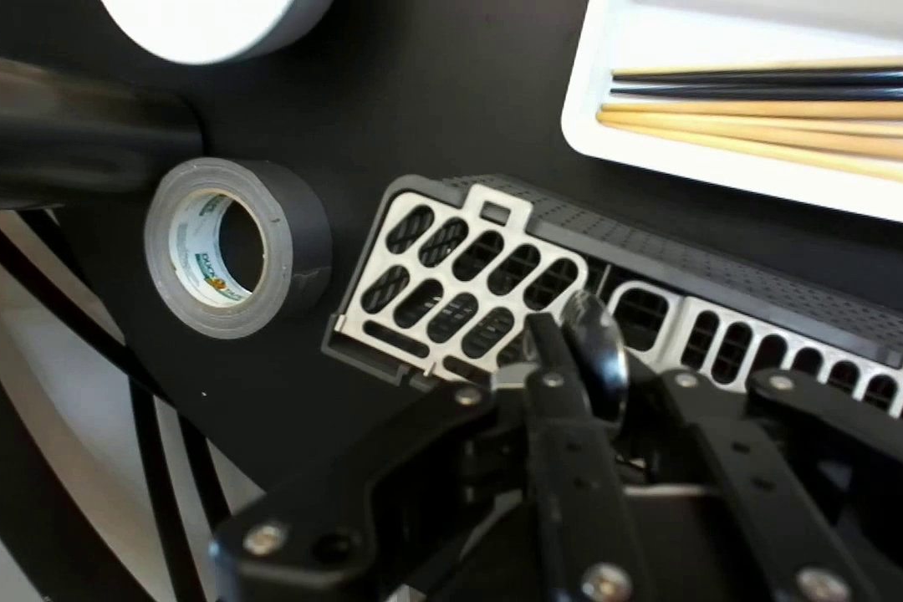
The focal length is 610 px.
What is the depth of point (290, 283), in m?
0.388
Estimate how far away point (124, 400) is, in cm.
55.0
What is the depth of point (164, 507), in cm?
51.3
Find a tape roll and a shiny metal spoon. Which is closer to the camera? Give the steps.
Tape roll: at (288, 242), depth ≈ 38.3 cm
Shiny metal spoon: at (611, 363), depth ≈ 14.0 cm
Comparison: 14.0 < 38.3
Closer to the camera: shiny metal spoon
